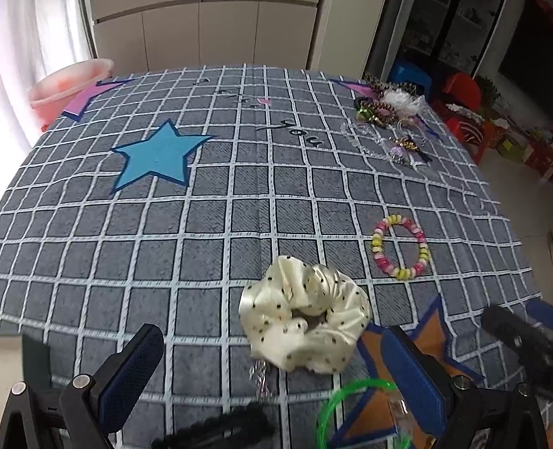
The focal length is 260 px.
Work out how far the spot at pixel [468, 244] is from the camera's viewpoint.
In camera coordinates, the spot at pixel [468, 244] has a depth of 24.8 centimetres.

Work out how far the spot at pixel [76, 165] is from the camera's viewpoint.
In camera coordinates, the spot at pixel [76, 165] has a depth of 24.7 centimetres.

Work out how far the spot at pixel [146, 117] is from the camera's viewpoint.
In camera coordinates, the spot at pixel [146, 117] has a depth of 31.1 centimetres.

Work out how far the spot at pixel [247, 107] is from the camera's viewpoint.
In camera coordinates, the spot at pixel [247, 107] has a depth of 34.0 centimetres.

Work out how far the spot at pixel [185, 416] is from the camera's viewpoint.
In camera coordinates, the spot at pixel [185, 416] has a depth of 12.7 centimetres.

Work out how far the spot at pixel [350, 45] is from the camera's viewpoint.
In camera coordinates, the spot at pixel [350, 45] has a depth of 104.9 centimetres.

